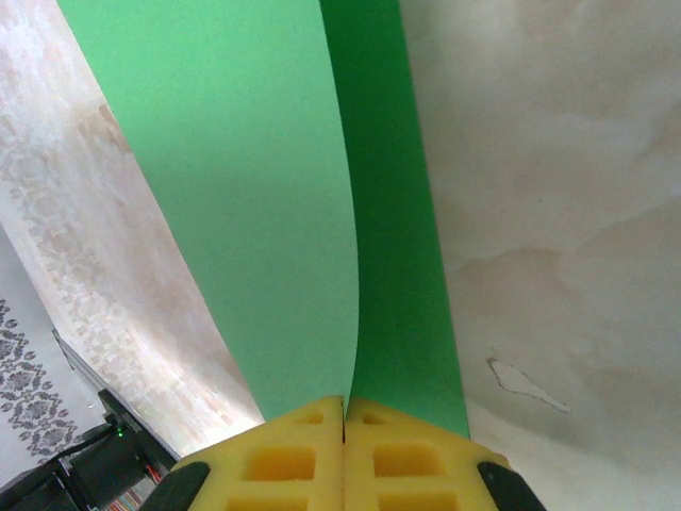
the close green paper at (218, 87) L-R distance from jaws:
3.1 centimeters left.
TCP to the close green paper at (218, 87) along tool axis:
4.4 centimeters.
